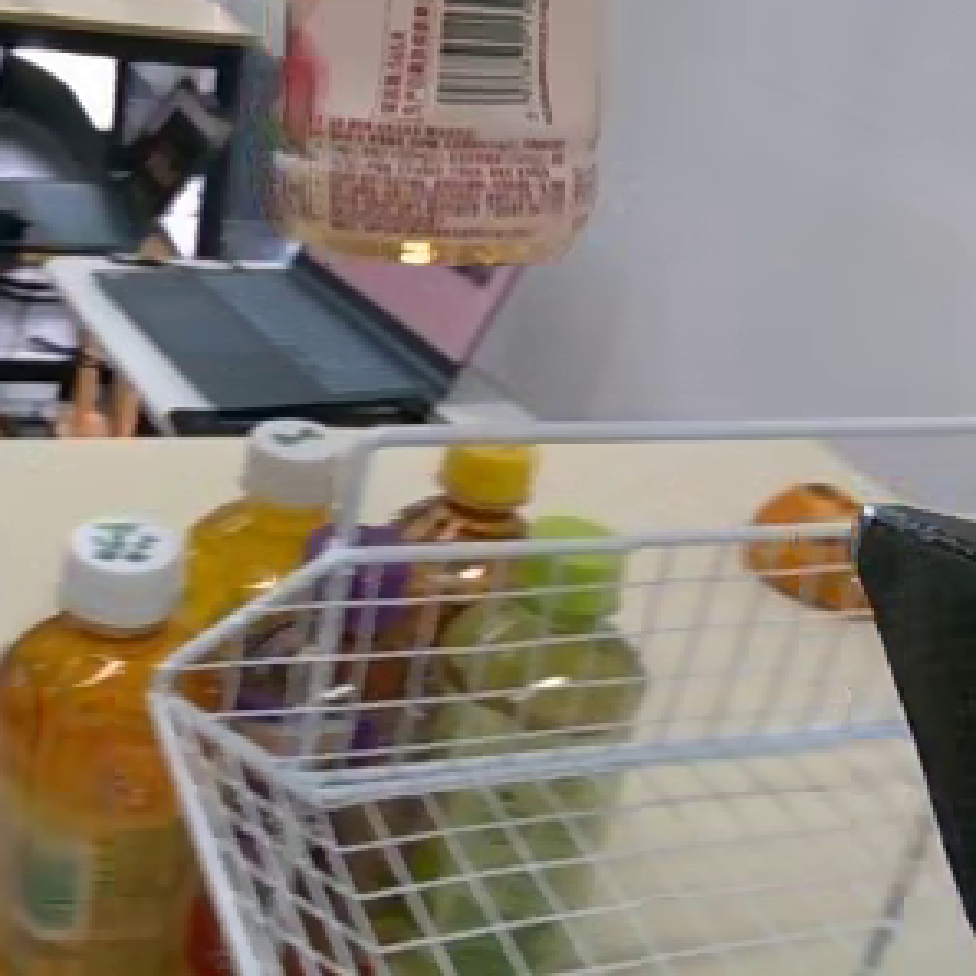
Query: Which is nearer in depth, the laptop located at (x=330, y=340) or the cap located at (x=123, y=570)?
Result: The cap.
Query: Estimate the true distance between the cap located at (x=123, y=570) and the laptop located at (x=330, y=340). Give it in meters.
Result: 1.010 m.
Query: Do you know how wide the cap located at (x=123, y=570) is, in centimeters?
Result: 2.8 cm.
